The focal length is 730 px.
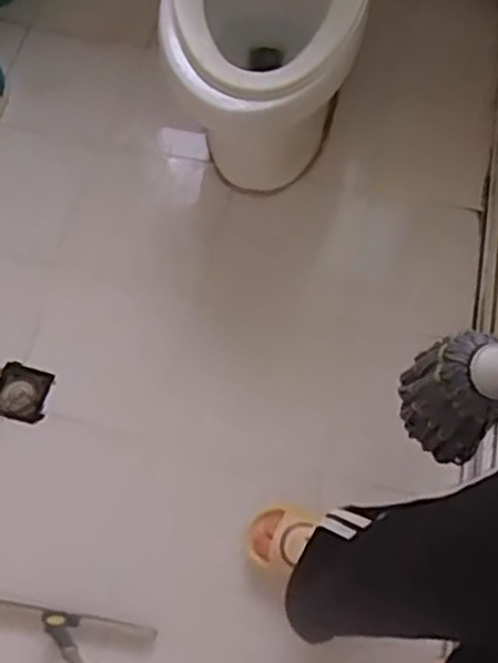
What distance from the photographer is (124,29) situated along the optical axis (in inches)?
68.36

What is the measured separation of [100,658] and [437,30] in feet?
4.45

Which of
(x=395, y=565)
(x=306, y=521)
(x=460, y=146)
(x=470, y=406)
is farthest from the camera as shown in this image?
(x=460, y=146)

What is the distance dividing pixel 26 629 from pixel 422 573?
66.9cm

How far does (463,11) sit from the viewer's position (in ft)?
4.93

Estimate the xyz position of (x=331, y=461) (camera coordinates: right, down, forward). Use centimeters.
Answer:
(15.3, 23.5, 137.4)

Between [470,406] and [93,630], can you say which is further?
[93,630]

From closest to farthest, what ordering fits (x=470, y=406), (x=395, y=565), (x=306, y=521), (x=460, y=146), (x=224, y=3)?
1. (x=470, y=406)
2. (x=395, y=565)
3. (x=306, y=521)
4. (x=224, y=3)
5. (x=460, y=146)

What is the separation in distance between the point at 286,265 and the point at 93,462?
2.124ft

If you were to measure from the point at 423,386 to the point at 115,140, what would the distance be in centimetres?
106.2

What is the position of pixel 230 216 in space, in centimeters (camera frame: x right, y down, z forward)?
(-4.3, -26.7, 165.1)

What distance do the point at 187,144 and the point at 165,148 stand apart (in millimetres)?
55

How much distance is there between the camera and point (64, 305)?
152.3 centimetres

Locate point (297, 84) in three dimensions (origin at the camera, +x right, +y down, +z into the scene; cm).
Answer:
(8.0, -40.6, 115.1)

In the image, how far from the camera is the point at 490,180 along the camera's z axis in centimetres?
151.8

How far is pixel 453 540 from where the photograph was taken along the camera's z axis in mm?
991

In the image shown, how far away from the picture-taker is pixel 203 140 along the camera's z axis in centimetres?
153.8

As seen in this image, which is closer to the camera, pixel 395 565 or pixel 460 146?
pixel 395 565

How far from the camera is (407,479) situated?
4.418ft

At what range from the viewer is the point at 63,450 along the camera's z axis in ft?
4.56

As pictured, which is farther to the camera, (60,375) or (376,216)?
(376,216)

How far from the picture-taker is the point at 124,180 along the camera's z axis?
1656mm

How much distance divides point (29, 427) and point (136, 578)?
1.115 ft
